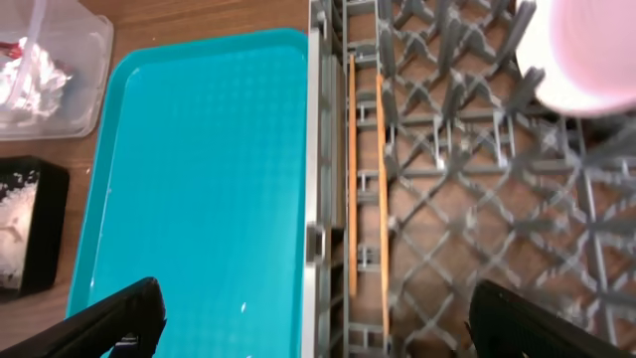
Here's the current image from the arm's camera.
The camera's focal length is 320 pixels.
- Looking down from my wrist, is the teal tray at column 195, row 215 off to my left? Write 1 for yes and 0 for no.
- 1
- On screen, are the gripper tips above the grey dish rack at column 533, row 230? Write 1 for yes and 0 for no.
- 0
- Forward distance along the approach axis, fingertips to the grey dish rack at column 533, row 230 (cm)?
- ~14.6 centimetres
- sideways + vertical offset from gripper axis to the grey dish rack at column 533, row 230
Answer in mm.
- 174 millimetres to the right and 74 millimetres down
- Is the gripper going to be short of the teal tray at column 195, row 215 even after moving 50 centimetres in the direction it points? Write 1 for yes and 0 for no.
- 0
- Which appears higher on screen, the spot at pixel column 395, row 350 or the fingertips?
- the fingertips
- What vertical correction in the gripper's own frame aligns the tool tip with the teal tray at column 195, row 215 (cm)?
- 11.1 centimetres down
